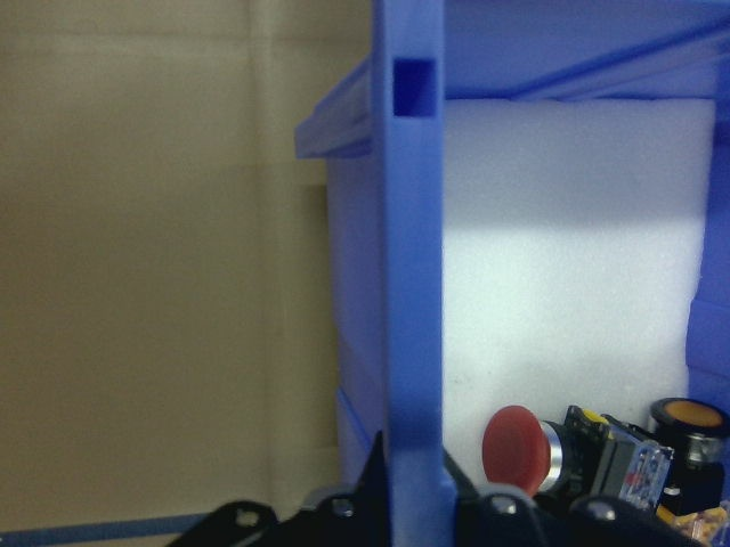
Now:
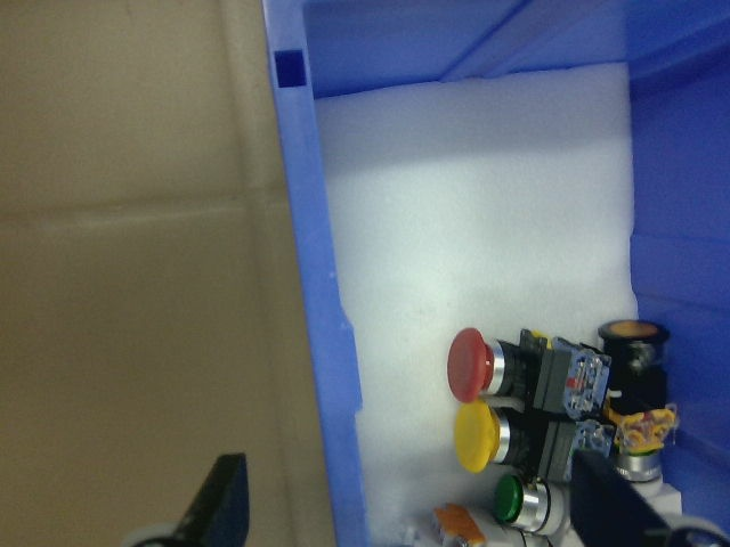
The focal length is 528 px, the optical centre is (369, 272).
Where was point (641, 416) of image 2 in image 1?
moved
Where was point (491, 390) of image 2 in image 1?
moved
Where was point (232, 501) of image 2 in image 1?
on the gripper
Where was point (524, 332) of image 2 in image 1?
moved
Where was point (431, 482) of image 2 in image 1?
hidden
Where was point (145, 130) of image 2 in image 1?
out of view
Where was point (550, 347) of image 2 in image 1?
moved
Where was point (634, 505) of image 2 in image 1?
on the gripper
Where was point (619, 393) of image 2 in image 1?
moved
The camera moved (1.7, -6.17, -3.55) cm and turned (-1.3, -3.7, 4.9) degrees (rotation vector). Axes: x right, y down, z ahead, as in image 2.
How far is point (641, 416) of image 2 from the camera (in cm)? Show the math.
Same point in image 1: it moved, so can't triangulate
Estimated depth ≈ 27.7 cm
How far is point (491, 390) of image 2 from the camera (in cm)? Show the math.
Same point in image 1: it moved, so can't triangulate
Estimated depth ≈ 27.2 cm
